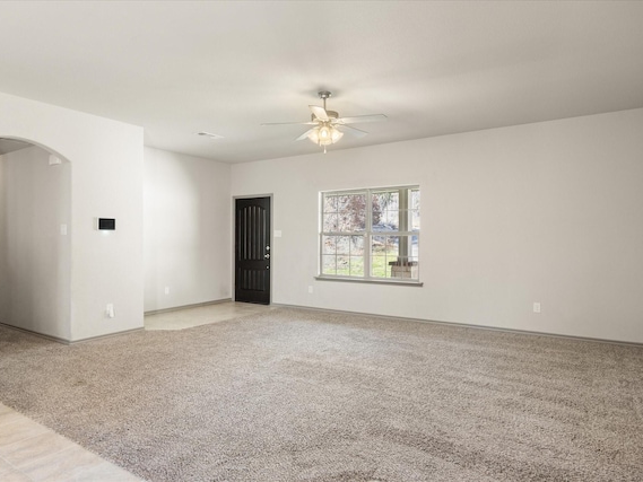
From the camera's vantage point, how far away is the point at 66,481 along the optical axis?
2.18 m

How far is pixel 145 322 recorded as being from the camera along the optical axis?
6244 millimetres

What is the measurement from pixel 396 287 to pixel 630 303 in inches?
110

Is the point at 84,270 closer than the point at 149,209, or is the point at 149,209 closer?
the point at 84,270

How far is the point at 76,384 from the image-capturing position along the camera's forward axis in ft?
11.7

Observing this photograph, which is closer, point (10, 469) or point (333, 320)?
point (10, 469)

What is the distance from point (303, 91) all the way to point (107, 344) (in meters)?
3.48

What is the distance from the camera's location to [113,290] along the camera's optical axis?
17.4ft

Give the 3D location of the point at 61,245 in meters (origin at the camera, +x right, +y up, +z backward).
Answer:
(-2.97, -0.05, -4.97)

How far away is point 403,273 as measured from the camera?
6610 mm

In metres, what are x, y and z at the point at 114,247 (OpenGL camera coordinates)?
(-2.52, -0.08, -5.30)

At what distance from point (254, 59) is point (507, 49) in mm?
1943

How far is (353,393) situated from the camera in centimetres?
345

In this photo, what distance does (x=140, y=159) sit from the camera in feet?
18.5

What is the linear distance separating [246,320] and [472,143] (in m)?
3.98

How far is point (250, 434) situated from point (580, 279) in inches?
174

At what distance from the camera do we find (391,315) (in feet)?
21.6

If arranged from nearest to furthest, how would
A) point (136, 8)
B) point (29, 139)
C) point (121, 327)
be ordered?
1. point (136, 8)
2. point (29, 139)
3. point (121, 327)

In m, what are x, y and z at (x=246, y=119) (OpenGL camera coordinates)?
(-0.89, 1.45, -5.22)

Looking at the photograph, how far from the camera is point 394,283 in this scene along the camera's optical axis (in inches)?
259

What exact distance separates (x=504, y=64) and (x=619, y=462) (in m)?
2.93

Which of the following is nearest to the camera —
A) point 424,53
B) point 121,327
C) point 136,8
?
point 136,8

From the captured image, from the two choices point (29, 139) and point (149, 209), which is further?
point (149, 209)
